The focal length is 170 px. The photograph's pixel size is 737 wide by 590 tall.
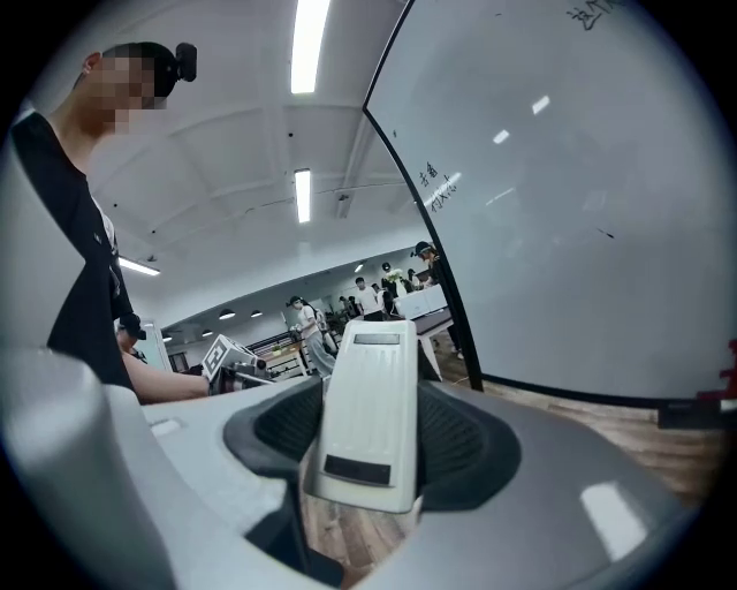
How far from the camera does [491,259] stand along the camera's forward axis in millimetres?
320

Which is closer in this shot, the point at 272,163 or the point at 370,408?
the point at 370,408

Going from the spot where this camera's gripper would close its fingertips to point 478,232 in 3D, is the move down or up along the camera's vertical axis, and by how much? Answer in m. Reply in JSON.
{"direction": "up", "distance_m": 0.185}

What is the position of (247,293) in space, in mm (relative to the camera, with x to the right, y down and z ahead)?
(-3045, -23, 3833)

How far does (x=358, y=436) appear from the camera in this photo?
0.238 feet

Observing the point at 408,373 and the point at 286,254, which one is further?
the point at 286,254

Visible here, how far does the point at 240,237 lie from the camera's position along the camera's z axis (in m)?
3.614

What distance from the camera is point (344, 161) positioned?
2872 mm

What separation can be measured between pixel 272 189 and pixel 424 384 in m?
4.059

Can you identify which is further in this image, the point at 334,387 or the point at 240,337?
the point at 240,337

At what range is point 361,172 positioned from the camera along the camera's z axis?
318.9 cm

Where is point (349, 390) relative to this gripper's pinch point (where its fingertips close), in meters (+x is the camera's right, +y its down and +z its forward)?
(-0.004, -0.001, -0.018)

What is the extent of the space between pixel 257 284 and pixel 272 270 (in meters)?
0.510

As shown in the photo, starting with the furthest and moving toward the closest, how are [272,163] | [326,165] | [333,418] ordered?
[326,165], [272,163], [333,418]

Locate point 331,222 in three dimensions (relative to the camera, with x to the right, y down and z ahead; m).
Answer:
(-1.040, -1.920, 4.466)

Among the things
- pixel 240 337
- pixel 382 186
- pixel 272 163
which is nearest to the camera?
pixel 272 163

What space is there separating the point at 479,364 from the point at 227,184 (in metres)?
4.077

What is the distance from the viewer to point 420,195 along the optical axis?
0.425 meters

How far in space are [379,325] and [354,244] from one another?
4824 millimetres

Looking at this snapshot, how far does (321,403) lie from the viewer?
0.088 metres

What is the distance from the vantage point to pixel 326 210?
13.406ft

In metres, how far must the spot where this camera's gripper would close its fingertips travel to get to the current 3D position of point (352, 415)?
0.028

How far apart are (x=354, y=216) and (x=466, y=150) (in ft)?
15.754

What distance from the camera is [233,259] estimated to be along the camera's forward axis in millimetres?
3616

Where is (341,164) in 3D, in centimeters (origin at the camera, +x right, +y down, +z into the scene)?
(-54.5, -251.0, 290.6)

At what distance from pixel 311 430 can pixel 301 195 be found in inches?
118.11

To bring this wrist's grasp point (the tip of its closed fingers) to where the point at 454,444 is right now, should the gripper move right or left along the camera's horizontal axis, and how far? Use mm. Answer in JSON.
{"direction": "right", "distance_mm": 41}
